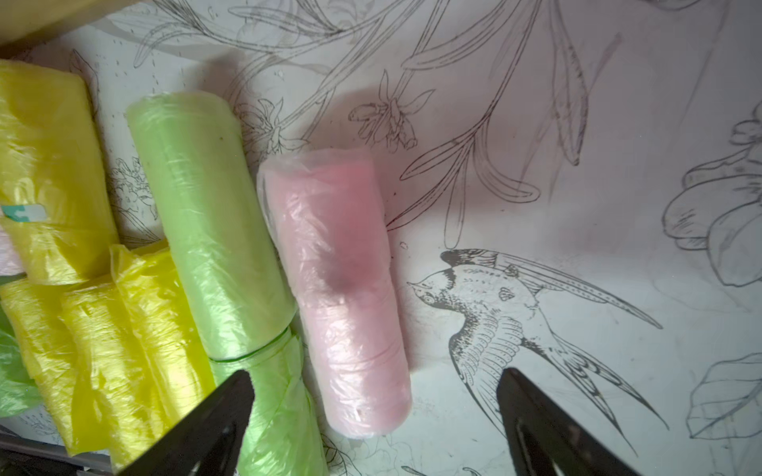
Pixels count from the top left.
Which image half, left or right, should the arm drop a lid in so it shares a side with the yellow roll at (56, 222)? left
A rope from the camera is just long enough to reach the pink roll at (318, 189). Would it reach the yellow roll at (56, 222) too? no
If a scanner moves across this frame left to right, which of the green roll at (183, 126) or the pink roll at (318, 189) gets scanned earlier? the green roll
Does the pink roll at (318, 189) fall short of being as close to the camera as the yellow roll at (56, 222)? no
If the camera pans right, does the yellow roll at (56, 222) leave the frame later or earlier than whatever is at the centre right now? earlier
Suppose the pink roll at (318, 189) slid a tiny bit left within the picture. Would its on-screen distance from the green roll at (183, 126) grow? no
